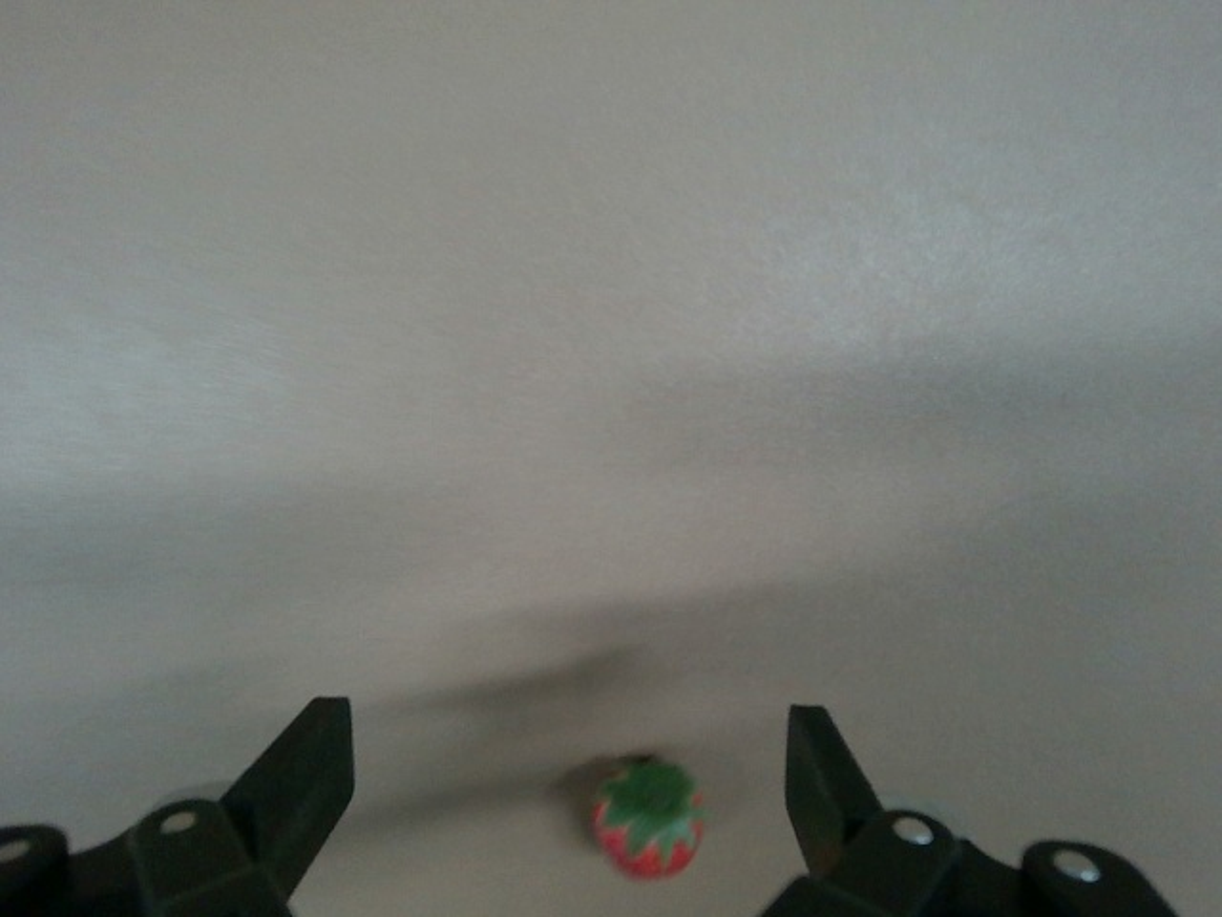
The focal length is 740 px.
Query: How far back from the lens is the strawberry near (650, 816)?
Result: ~8.0 inches.
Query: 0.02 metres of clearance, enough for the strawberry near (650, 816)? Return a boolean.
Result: False
